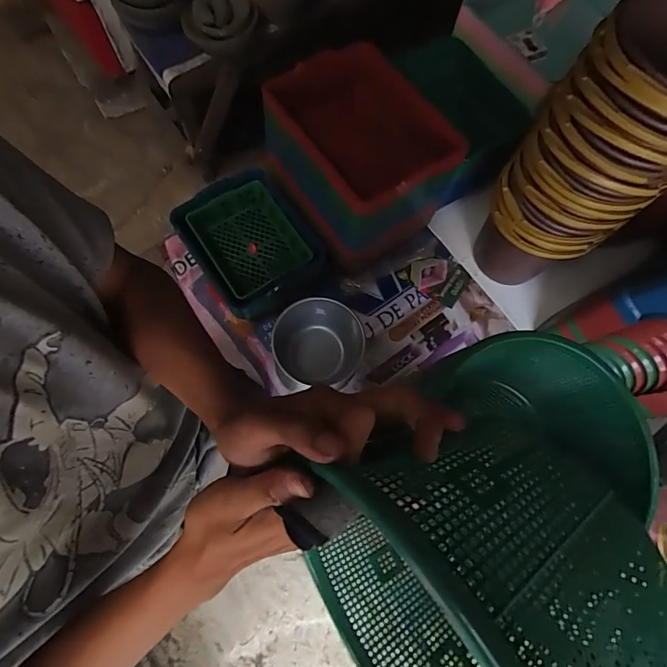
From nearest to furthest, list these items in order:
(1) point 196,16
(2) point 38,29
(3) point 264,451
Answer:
(3) point 264,451 < (1) point 196,16 < (2) point 38,29

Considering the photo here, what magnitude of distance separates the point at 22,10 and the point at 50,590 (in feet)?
6.820

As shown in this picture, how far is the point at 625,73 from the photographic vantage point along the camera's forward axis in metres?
0.589

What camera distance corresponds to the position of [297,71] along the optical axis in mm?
950

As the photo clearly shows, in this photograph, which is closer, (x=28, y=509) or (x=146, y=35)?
(x=28, y=509)

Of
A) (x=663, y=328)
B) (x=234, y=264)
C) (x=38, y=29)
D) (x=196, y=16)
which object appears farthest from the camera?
(x=38, y=29)

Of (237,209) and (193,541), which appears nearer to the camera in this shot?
(193,541)

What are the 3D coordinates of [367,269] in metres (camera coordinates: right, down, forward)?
(0.091, -0.173, 1.127)

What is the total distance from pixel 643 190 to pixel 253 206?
0.857 meters

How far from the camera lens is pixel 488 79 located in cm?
102.6

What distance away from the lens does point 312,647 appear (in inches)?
49.53

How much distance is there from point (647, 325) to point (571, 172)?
32.8 centimetres

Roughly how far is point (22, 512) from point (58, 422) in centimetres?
6.1

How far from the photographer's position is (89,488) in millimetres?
349

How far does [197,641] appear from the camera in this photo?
4.011ft

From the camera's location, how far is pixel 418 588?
14.59 inches

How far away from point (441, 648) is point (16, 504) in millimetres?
337

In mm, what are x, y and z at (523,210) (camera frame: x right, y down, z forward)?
(394, -255, 861)

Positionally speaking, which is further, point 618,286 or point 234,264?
point 234,264

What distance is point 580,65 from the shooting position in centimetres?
68.0

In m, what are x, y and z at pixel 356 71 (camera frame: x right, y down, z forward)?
(0.053, -0.588, 0.933)

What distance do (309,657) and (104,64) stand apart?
2.125 meters

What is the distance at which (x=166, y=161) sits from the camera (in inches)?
62.73
